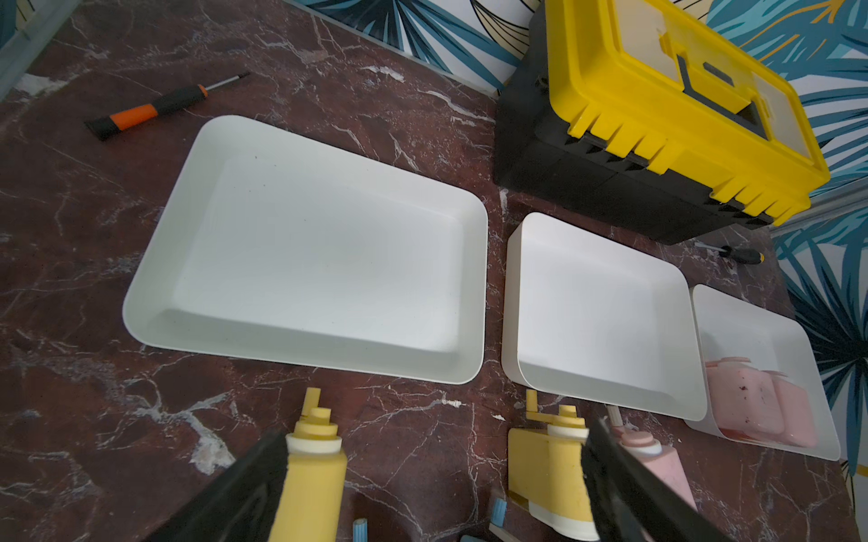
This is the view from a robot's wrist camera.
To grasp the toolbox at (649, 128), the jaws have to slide right.
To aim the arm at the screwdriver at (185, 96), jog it 23.2 cm left and 9.6 cm up.
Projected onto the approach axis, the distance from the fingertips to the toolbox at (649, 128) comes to 24.3 cm.
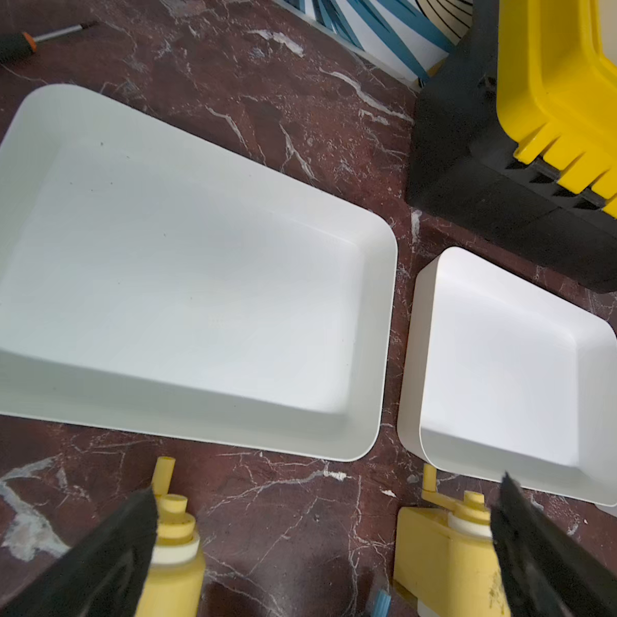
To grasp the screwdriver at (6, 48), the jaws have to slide left.
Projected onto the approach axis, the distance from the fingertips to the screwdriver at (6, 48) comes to 22.1 cm.
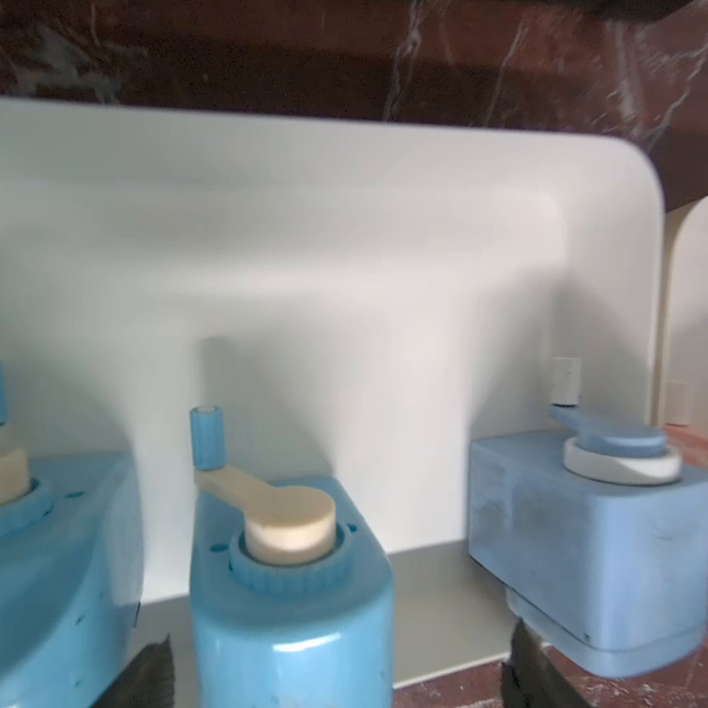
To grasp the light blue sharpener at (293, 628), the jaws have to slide left.
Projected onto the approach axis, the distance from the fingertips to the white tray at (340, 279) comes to 12.6 cm.
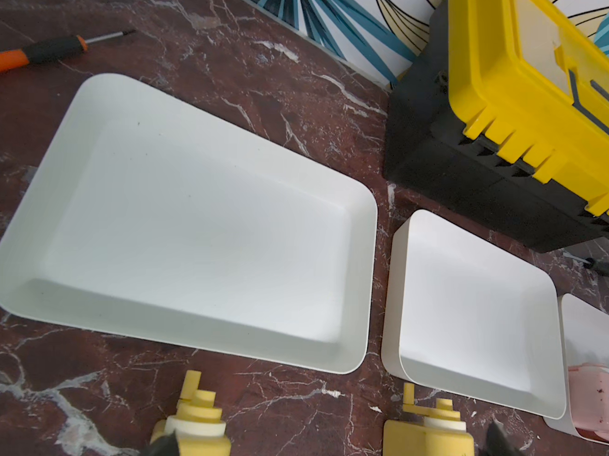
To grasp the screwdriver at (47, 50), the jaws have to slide left.
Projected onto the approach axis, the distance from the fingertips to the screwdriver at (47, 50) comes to 24.4 cm.
